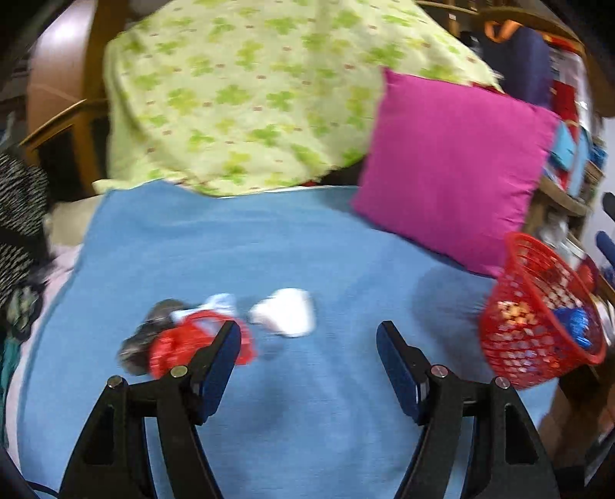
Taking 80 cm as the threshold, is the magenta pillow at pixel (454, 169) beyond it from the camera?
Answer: no
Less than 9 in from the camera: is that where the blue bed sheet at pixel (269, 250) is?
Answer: no
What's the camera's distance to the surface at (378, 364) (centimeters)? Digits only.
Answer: 24
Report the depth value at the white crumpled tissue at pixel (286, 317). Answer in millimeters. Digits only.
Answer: 252
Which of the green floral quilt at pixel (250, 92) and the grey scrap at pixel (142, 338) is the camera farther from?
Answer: green floral quilt
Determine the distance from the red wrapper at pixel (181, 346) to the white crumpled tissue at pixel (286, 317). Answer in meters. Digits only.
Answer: 0.12
